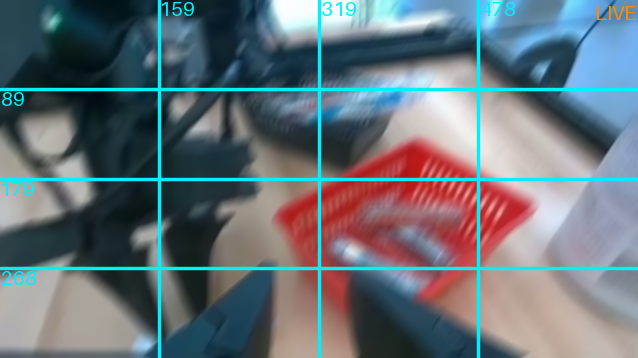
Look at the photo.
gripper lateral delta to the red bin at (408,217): Right 9.2 cm
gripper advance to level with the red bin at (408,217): 19.2 cm
